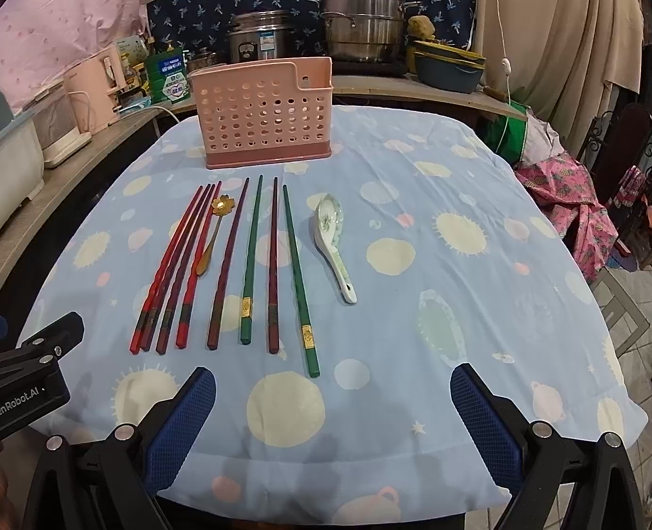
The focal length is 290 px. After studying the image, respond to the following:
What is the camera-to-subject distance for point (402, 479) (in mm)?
139

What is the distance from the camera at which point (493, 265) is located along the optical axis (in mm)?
261

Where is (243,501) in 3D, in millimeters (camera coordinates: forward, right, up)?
(129, -52, -141)

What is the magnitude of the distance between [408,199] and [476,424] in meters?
0.286

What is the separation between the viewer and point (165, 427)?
0.067 metres

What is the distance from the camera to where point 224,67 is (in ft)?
1.078

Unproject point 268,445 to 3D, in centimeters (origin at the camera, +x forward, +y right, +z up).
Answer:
(15.5, -3.7, -11.2)

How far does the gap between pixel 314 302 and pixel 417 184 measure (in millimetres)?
218

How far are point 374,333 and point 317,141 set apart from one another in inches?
11.42

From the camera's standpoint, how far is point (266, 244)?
0.916 ft

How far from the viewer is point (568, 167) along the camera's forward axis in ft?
2.292

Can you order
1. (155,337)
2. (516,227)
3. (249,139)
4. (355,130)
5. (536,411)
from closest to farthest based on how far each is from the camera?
(536,411)
(155,337)
(516,227)
(249,139)
(355,130)

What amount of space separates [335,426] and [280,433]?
3.6 centimetres

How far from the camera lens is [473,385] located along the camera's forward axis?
0.085 meters

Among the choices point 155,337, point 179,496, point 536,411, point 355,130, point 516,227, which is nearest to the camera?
point 179,496

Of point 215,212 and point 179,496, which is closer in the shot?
point 179,496

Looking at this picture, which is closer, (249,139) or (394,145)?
(249,139)

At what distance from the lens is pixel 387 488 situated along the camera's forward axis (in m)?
0.135

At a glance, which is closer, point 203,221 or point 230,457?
point 230,457

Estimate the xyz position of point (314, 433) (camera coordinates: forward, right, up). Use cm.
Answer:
(16.2, -0.8, -10.5)

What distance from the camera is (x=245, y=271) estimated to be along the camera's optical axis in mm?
257

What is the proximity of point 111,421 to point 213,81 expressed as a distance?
0.378 metres

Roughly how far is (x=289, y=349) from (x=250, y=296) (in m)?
0.058
